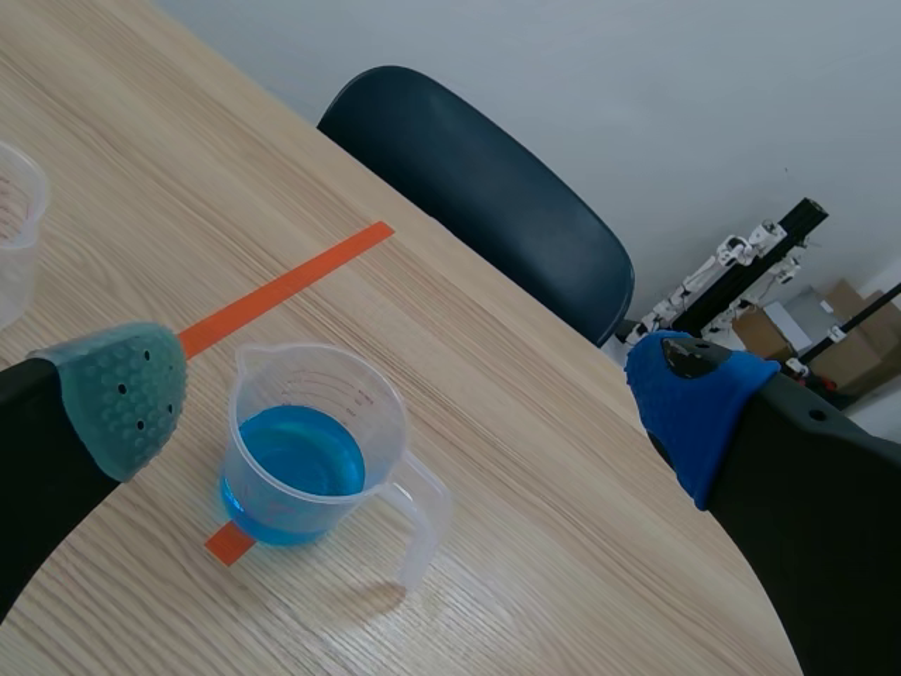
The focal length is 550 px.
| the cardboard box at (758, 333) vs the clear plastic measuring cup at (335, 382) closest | the clear plastic measuring cup |
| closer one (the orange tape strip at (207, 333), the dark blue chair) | the orange tape strip |
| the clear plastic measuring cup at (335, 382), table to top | 8.6 centimetres |
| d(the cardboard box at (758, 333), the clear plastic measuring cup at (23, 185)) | 215.5 centimetres |
